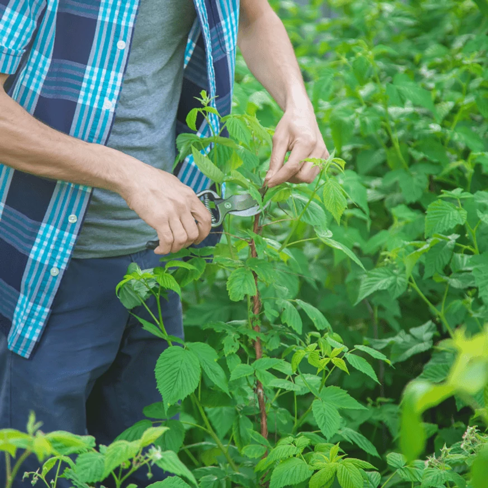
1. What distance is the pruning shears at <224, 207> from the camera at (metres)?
1.369 m
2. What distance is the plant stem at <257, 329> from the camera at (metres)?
1.447 m
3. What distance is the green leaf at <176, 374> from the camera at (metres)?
1.276 m
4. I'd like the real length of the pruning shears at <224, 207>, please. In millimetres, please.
192 mm
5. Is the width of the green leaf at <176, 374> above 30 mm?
Yes
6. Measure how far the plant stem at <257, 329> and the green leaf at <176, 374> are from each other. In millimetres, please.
212 mm
